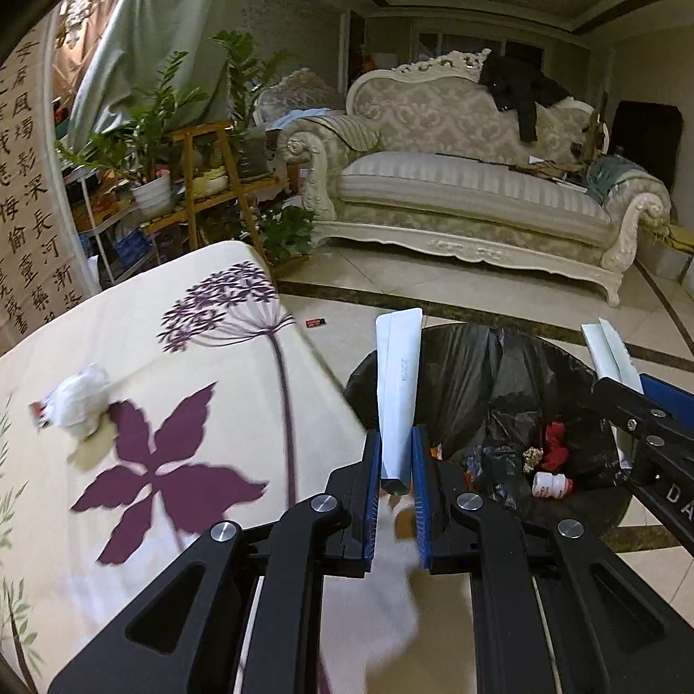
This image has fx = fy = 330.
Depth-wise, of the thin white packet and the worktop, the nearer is the thin white packet.
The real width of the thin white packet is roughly 1.5 cm.
